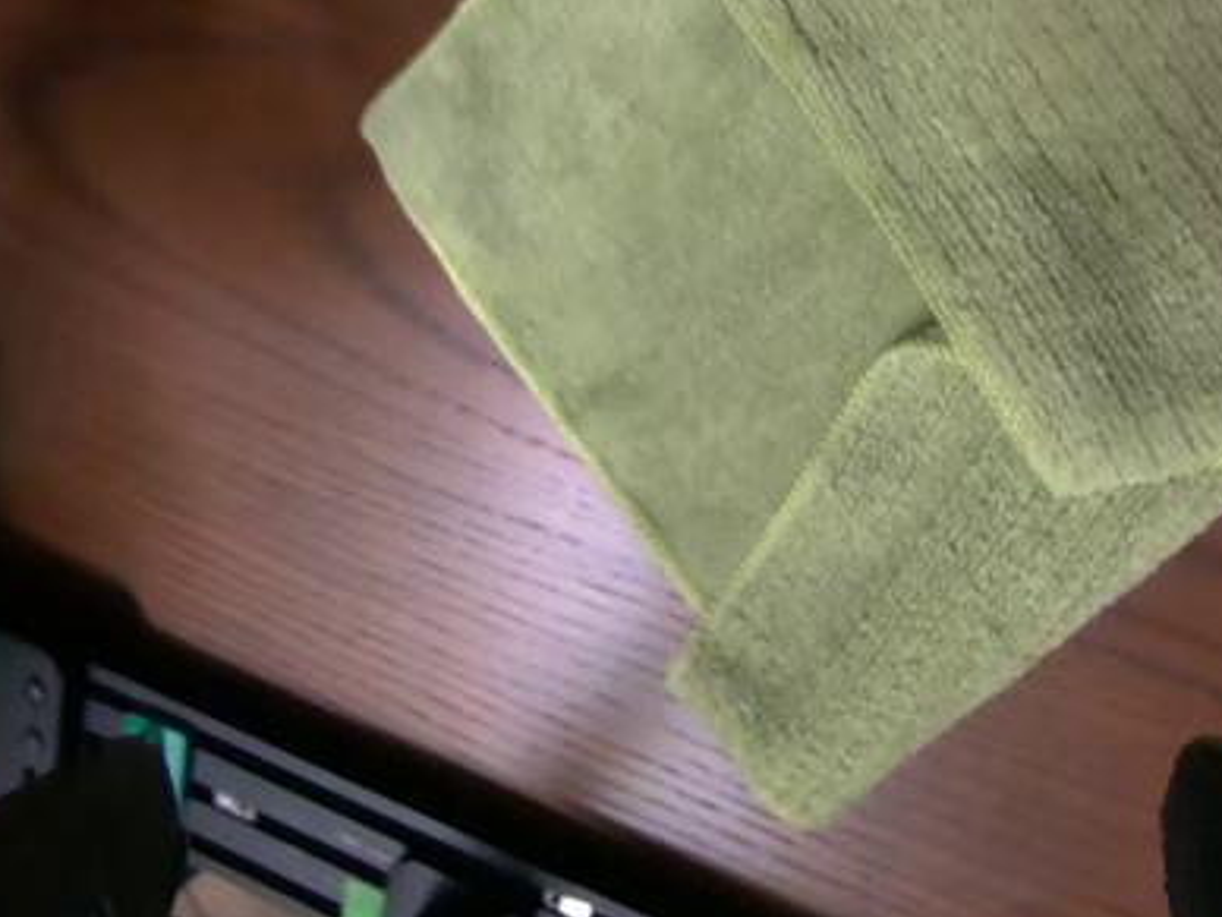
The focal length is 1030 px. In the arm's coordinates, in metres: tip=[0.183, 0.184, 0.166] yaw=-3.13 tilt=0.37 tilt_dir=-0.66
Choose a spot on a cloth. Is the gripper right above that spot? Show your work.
Cloth: at (1003, 219)
Where the gripper would land: (857, 461)
Error right in the image ≈ 0.030 m
Error up in the image ≈ 0.059 m
Image right, in the arm's axes = (cos(yaw), sin(yaw)) = (cos(-3.13), sin(-3.13)) = (-1.000, -0.012)
Image up, in the arm's axes = (-sin(yaw), cos(yaw)) = (0.012, -1.000)
Move = error right · image right + error up · image up = 0.030 · (-1.000, -0.012) + 0.059 · (0.012, -1.000) = (-0.029, -0.059) m
New position = tip + move = (0.183, 0.184) + (-0.029, -0.059) = (0.154, 0.125) m
Distance to move = √((-0.029)² + (-0.059)²) = 0.066 m
Lined up (within 0.02 m)? 0.066 ≥ 0.02, so no
